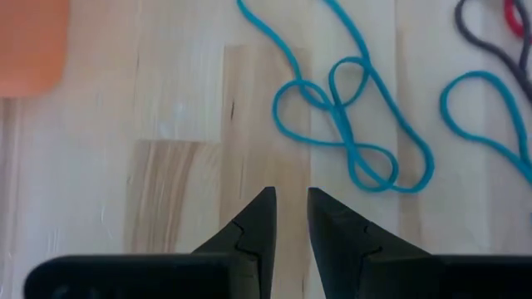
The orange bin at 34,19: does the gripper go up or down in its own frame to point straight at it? Move the gripper up.
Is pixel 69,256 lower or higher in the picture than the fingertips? In the picture, pixel 69,256 appears lower than the fingertips.
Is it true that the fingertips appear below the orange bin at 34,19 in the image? Yes.
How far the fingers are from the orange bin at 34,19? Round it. It measures 13 centimetres.
